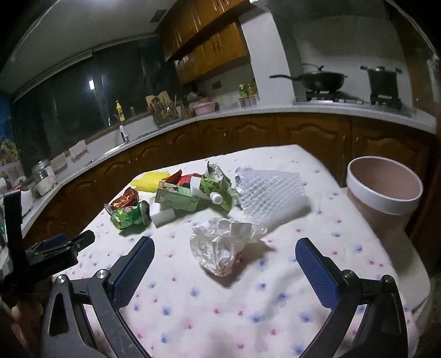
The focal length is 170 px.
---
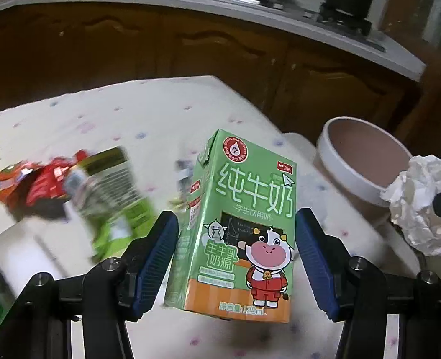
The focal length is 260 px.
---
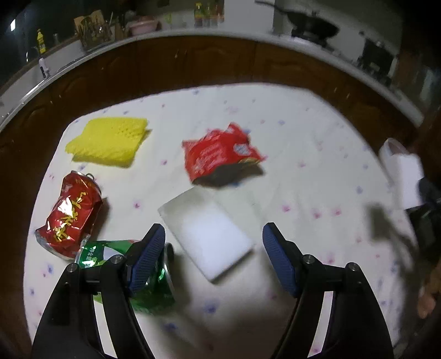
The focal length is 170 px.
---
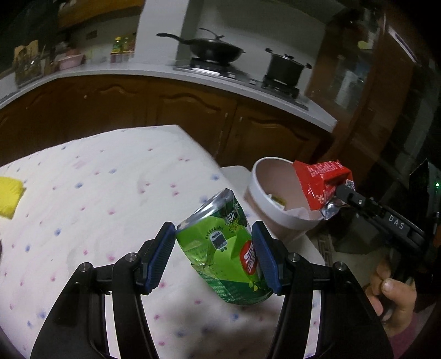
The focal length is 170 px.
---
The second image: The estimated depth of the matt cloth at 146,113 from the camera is 39.0 centimeters.
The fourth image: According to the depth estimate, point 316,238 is 113.2 centimeters from the camera.
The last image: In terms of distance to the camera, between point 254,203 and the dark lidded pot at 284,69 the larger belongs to the dark lidded pot at 284,69.
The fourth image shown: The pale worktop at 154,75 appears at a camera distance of 66.7 centimeters.
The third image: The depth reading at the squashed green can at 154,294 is 9.3 centimeters.
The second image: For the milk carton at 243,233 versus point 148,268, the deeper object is the milk carton at 243,233.
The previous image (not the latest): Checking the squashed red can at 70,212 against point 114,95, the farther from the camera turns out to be point 114,95.
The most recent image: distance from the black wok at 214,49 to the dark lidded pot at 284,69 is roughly 40.4 centimeters
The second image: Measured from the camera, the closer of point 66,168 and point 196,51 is point 66,168.
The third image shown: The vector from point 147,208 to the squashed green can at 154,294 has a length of 10.5 centimeters.
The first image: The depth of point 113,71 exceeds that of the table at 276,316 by 127.4 centimeters.
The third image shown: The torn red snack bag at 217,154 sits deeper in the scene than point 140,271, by 10.7 centimeters.
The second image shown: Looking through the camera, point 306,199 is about 31.6 centimeters away.
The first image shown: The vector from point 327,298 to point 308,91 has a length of 116.1 centimeters.
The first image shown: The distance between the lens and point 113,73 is 141.2 centimeters.
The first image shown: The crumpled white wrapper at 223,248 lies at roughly 19.2 centimeters from the camera.
